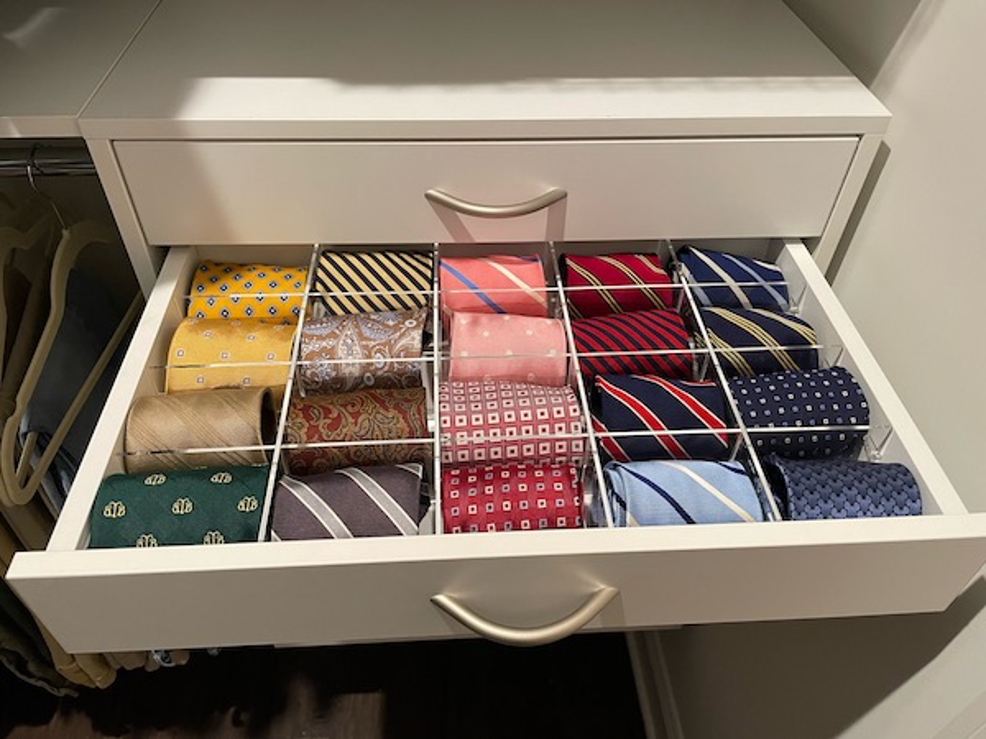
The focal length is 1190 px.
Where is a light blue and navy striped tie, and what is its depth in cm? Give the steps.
Pixel: (681, 493)
Opposite edges: (610, 490), (758, 498)
Size in the image = sqrt((758 - 610)^2 + (498 - 490)^2) = 148 px
Physical size: about 8.7 cm
Depth = focal length * physical size / size in the image = 1190 * 8.7 / 148 = 70.0 cm
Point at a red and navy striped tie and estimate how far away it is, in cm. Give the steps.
Pixel: (659, 419)
Opposite edges: (598, 413), (727, 424)
Size in the image = sqrt((727 - 598)^2 + (424 - 413)^2) = 129 px
Physical size: about 8.0 cm
Depth = focal length * physical size / size in the image = 1190 * 8.0 / 129 = 73.8 cm
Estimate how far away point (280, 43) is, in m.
0.810
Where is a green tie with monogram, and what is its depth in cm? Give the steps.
Pixel: (179, 508)
Opposite edges: (91, 518), (262, 498)
Size in the image = sqrt((262 - 91)^2 + (518 - 498)^2) = 172 px
Physical size: about 9.8 cm
Depth = focal length * physical size / size in the image = 1190 * 9.8 / 172 = 67.8 cm
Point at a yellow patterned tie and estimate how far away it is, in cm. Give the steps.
Pixel: (229, 353)
Opposite edges: (168, 360), (290, 348)
Size in the image = sqrt((290 - 168)^2 + (360 - 348)^2) = 123 px
Physical size: about 7.9 cm
Depth = focal length * physical size / size in the image = 1190 * 7.9 / 123 = 76.4 cm
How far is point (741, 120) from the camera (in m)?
0.755
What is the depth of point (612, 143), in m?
0.761
